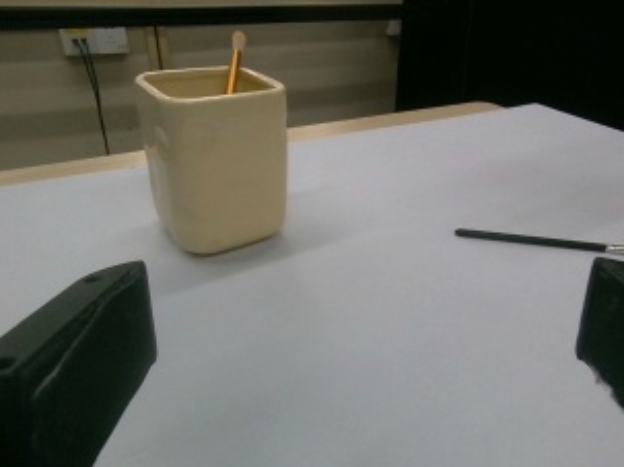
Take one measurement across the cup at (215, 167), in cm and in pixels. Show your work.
Actual size ≈ 13.4 cm
Endpoints: (209, 69), (221, 252)
Size in pixels = sqrt((221 - 209)^2 + (252 - 69)^2) = 183 px
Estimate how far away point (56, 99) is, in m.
1.275
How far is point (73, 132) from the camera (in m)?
1.338
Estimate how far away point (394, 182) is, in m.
0.433
